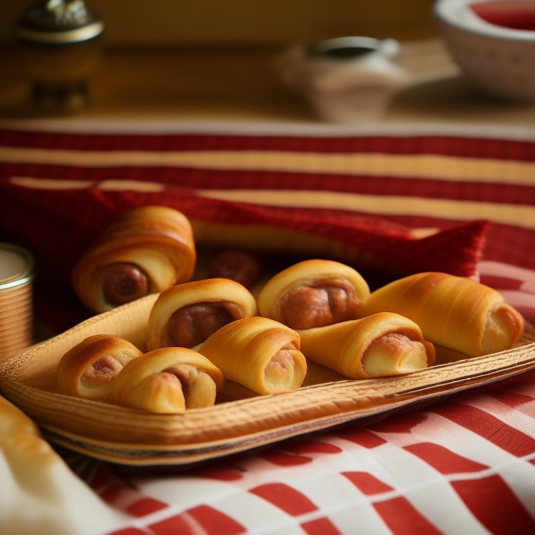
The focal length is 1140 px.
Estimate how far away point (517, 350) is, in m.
0.431
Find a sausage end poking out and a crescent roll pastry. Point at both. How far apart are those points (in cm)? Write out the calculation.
Sausage end poking out: pixel (320, 304), depth ≈ 43.8 cm
Crescent roll pastry: pixel (451, 312), depth ≈ 43.0 cm
Offset across the image ≈ 4.9 cm
Depth offset = 43.8 - 43.0 = 0.8 cm
Distance = √(offset across the image² + depth offset²) = √(4.9² + 0.8²) = 5.0 cm
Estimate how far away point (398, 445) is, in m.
0.410
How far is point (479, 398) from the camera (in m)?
0.441
